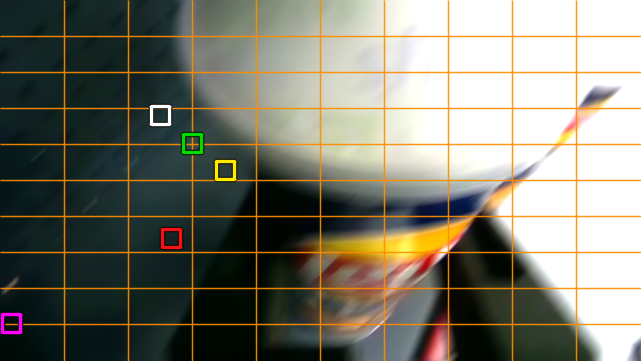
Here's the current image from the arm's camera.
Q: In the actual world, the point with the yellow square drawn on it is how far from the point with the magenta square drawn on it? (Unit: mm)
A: roughly 194 millimetres
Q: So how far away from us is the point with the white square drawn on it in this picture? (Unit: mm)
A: It's 354 millimetres away.
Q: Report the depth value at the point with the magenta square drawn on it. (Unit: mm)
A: Around 292 millimetres.
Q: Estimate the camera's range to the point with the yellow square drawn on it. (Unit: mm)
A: Somewhere near 360 millimetres.
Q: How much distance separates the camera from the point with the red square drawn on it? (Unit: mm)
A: About 327 millimetres from the camera.
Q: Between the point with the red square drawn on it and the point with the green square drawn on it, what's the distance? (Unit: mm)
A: They're about 96 millimetres apart.
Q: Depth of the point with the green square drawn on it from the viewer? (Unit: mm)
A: Roughly 375 millimetres from the viewpoint.
